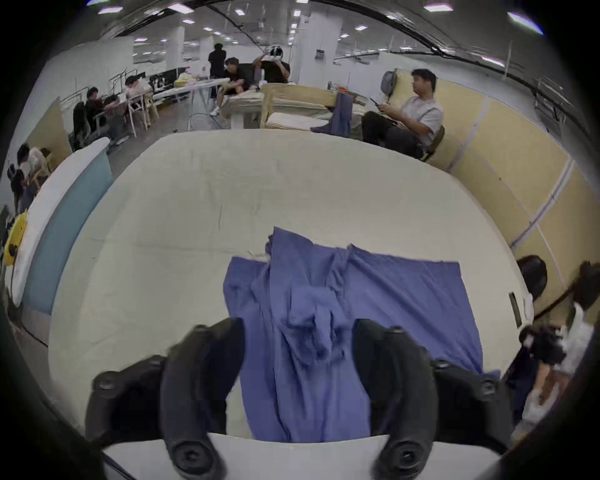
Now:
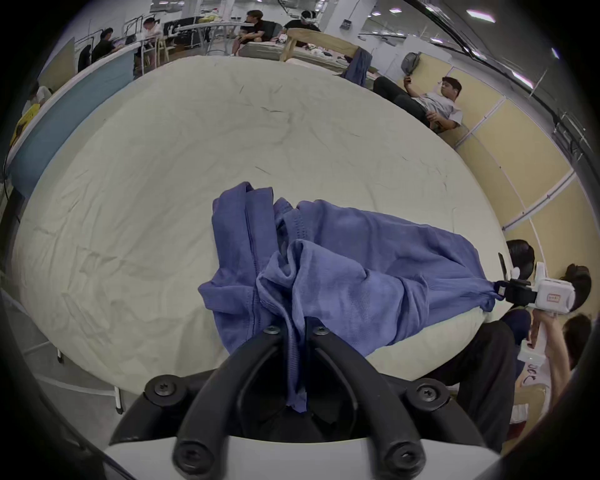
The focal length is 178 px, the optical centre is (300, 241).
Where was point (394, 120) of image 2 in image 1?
[390, 187]
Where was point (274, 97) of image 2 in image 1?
[254, 227]
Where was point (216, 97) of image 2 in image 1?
[194, 243]
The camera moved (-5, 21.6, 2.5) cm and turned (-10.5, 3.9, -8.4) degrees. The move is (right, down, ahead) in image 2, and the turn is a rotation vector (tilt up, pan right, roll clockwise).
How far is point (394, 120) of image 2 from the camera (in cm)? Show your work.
Same point in image 1: (390, 187)
Lens distortion: too large to triangulate
Depth by eye: about 52.1 cm
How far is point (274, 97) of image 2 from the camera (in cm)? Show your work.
Same point in image 1: (254, 227)
Lens distortion: too large to triangulate
Depth by eye: about 31.6 cm
